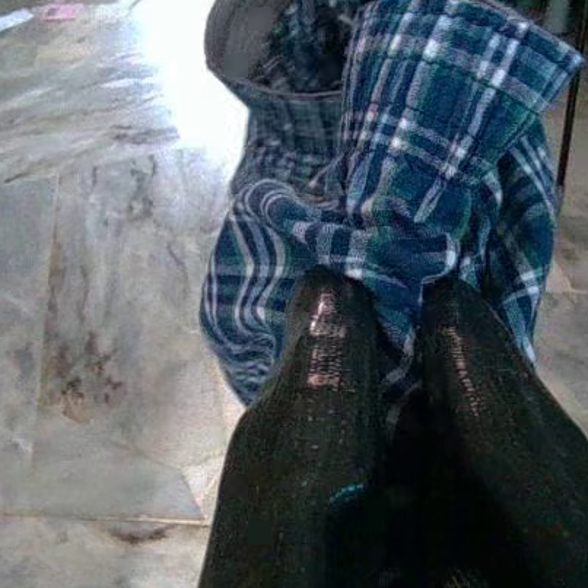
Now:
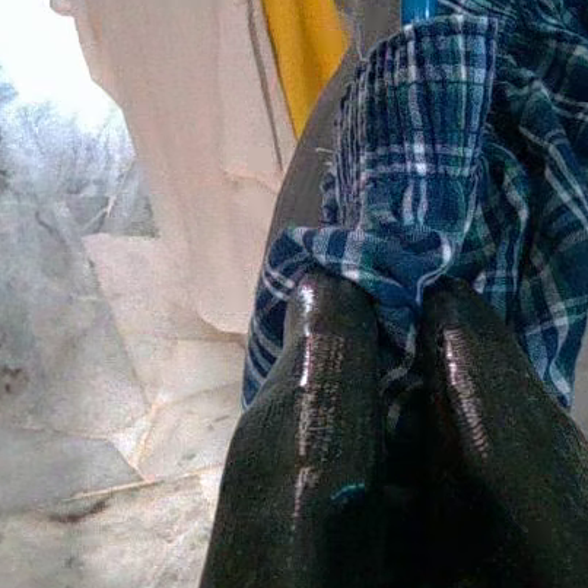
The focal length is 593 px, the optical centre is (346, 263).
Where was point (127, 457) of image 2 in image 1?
[195, 493]
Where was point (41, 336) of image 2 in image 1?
[146, 357]
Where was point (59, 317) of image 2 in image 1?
[166, 343]
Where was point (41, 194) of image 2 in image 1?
[177, 228]
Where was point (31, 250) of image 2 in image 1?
[157, 276]
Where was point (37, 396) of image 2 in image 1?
[129, 412]
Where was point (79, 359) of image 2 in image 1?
[174, 387]
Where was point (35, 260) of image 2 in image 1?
[158, 286]
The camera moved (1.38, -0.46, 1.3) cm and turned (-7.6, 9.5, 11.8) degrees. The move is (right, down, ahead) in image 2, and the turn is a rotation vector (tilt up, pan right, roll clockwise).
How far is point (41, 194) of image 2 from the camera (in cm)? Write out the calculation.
In image 1: (177, 228)
Lens distortion: small
Without the rotation = (177, 228) rotated by (7.6, -9.5, -11.8) degrees = (49, 193)
Shift in x = 49 - 41 = 8 px, too small to triangulate
Depth ≈ 116.7 cm
